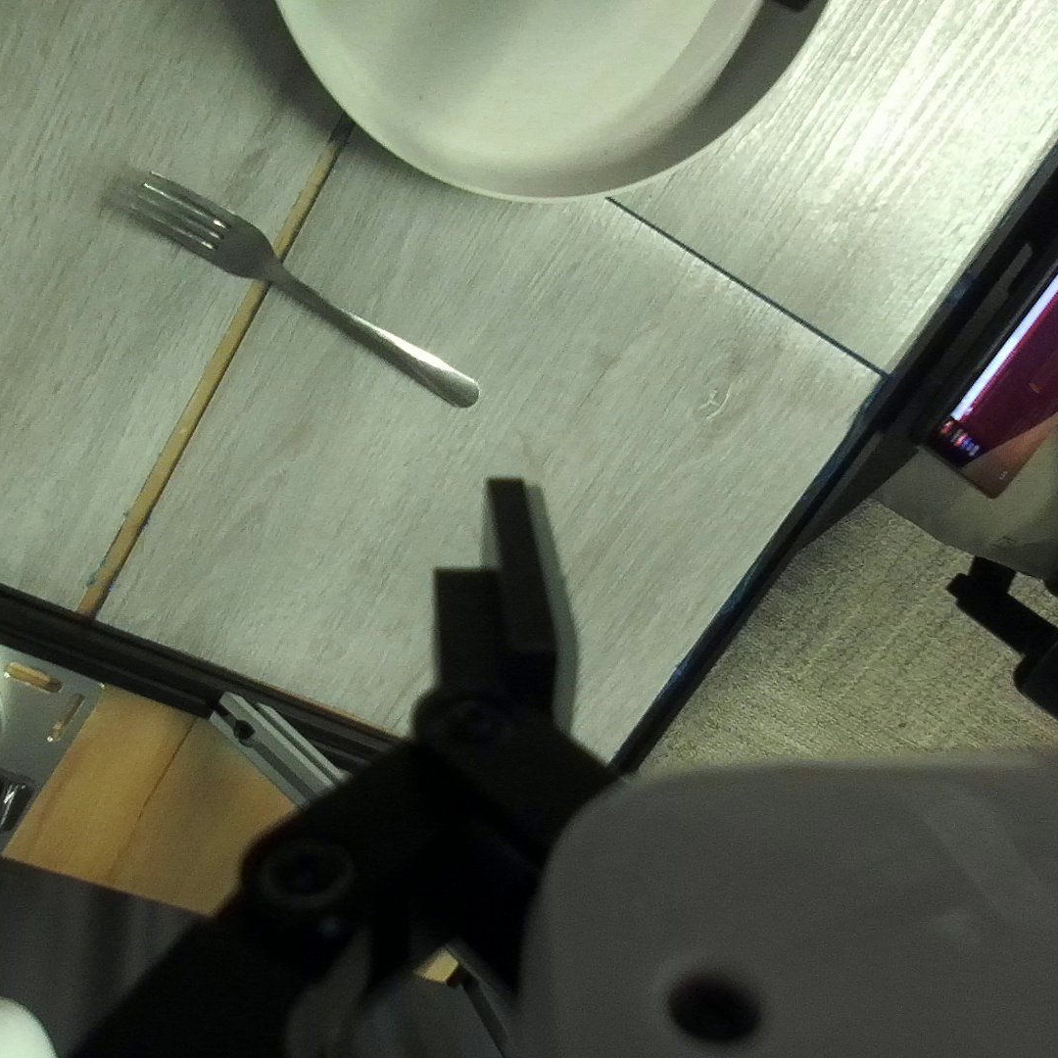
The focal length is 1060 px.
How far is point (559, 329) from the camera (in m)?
0.507
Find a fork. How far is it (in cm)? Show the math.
Pixel: (193, 221)
Opposite edges: (134, 188), (479, 388)
Apparent size = sqrt((479 - 134)^2 + (388 - 188)^2) = 399 px
Physical size: about 17.9 cm
Depth = focal length * physical size / apparent size = 1060 * 17.9 / 399 = 47.6 cm
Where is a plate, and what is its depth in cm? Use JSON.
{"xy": [546, 101], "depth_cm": 45.9}
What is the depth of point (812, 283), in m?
0.522
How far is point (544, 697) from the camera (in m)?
0.111
